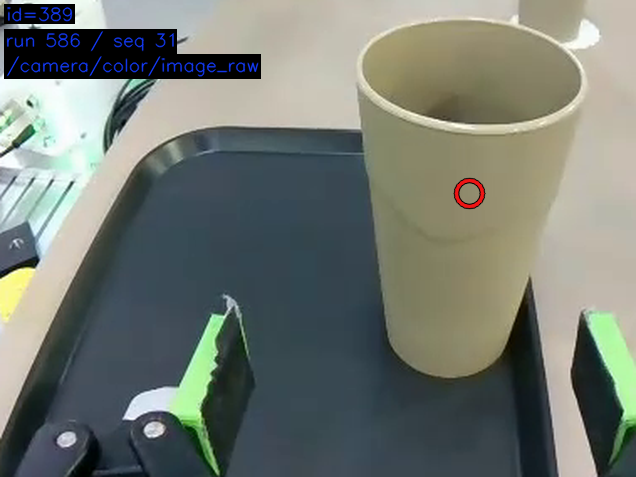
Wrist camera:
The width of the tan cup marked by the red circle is 6.9 cm.
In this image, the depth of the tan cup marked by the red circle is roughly 20.2 cm.
